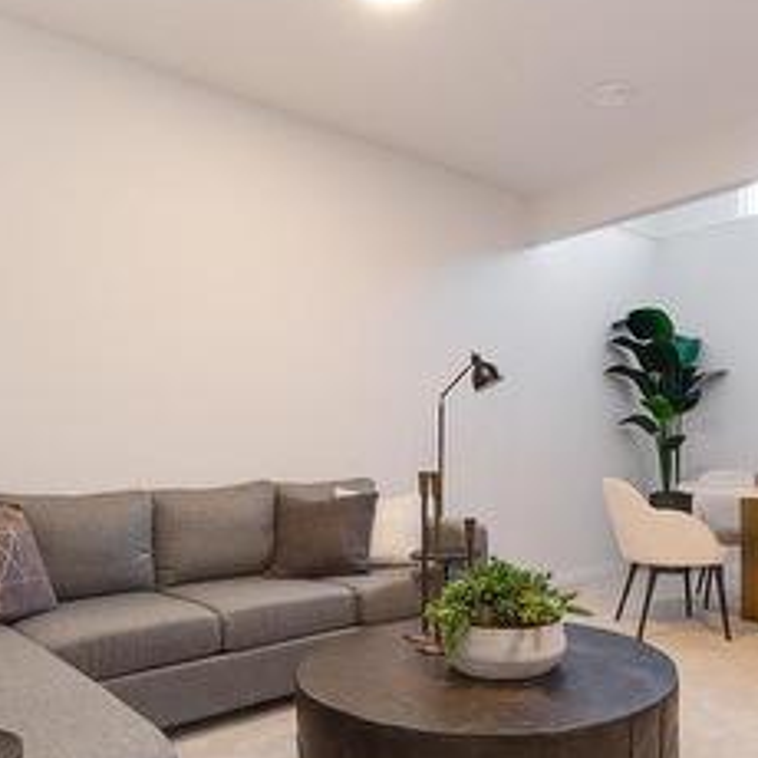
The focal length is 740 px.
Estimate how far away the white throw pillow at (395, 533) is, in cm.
358.6
